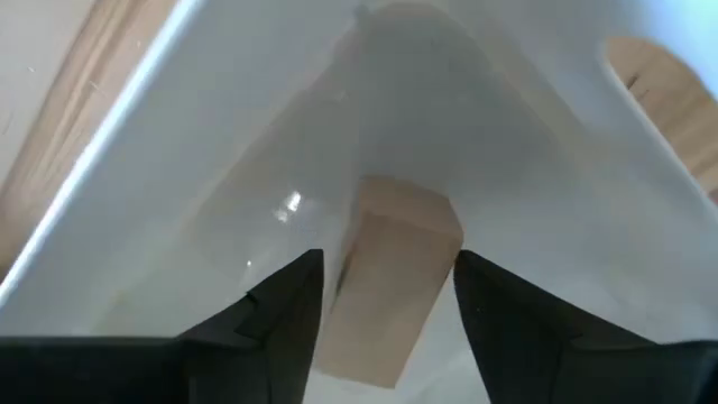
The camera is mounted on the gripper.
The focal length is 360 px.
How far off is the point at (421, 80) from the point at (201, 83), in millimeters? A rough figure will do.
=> About 70 mm.
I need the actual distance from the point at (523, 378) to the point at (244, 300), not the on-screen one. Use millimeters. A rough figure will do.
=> About 57 mm.
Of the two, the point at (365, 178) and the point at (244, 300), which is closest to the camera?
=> The point at (244, 300).
